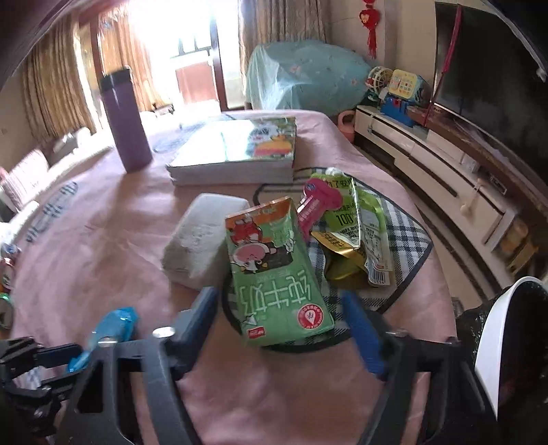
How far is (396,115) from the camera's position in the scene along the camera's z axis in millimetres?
969

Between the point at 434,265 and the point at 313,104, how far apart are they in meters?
1.38

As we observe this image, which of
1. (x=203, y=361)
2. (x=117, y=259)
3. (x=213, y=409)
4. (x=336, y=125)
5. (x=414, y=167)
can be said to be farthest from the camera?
(x=336, y=125)

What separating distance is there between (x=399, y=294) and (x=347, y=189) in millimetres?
98

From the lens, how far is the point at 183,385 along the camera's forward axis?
99 millimetres

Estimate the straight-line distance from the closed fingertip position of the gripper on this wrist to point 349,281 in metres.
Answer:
0.05

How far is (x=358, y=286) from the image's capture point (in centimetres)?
14.1

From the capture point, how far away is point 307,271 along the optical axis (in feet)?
0.36

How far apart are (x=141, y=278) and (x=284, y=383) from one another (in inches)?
5.64

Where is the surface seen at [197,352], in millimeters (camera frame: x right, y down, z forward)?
(-32, 47, 70)

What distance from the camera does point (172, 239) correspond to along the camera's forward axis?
0.15 metres

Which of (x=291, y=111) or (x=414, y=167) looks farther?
(x=414, y=167)

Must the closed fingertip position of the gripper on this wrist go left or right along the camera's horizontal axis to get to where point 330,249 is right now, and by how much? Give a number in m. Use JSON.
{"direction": "right", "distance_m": 0.032}

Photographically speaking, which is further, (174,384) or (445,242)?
(445,242)

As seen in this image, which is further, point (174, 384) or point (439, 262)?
point (439, 262)

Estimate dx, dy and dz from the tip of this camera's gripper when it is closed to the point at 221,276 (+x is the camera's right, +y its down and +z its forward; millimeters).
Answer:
(-42, -7, 14)

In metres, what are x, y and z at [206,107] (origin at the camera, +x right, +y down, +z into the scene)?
(-1.036, -1.822, 2.486)

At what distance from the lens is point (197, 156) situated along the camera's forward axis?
0.24 meters

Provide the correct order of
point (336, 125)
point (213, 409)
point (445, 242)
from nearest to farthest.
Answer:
point (213, 409) < point (445, 242) < point (336, 125)

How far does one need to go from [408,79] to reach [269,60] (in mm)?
1083

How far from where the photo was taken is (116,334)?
0.10m

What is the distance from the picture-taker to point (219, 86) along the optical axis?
71.32 inches

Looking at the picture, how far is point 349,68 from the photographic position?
3.503 ft

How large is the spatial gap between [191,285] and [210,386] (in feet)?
0.23

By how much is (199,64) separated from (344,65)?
8.118 feet

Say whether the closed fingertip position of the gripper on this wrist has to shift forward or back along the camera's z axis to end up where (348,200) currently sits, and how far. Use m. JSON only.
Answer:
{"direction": "forward", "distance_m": 0.035}

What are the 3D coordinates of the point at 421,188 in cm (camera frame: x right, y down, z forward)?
(74.7, -24.6, 89.9)
